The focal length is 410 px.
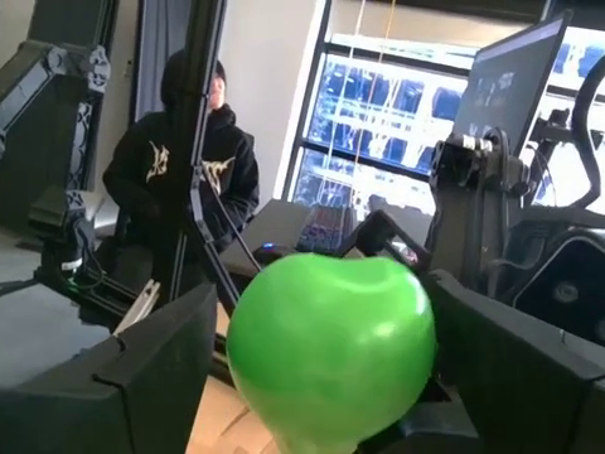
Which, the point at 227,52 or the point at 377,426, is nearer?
the point at 377,426

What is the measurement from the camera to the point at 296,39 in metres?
3.142

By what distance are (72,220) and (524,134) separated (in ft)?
2.623

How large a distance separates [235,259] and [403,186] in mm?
2723

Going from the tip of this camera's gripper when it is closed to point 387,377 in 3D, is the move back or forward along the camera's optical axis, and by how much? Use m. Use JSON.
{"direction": "back", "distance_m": 0.023}

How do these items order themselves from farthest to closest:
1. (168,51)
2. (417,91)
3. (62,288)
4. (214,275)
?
(417,91), (168,51), (62,288), (214,275)

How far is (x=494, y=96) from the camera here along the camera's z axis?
0.905 meters

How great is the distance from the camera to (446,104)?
3103mm

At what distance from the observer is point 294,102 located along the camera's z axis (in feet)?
10.778

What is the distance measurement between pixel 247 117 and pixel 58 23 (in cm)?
148.0

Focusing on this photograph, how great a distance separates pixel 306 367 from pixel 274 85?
134.83 inches

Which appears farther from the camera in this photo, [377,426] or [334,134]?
[334,134]

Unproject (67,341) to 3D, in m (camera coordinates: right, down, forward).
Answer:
(-1.068, 0.517, 1.810)

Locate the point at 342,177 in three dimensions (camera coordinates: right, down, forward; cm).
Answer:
(33.6, -42.6, 349.7)

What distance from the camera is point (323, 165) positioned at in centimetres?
352.4

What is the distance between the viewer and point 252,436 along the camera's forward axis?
20.49 inches

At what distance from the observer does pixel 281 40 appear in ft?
10.413

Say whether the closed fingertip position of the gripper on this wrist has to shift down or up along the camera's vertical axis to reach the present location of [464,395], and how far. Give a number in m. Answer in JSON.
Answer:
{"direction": "down", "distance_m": 0.019}

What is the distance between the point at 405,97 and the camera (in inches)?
125.74

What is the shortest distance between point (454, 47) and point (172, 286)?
3022 mm

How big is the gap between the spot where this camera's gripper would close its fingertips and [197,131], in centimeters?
47.8

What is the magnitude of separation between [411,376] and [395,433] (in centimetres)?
2.8

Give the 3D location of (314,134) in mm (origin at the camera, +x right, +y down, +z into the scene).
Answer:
(99, -795, 3499)

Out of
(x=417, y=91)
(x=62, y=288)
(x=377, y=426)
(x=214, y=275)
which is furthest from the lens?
(x=417, y=91)

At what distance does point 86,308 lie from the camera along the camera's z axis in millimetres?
698

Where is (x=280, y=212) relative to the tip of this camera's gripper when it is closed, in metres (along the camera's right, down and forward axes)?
(-0.074, -0.062, 1.103)
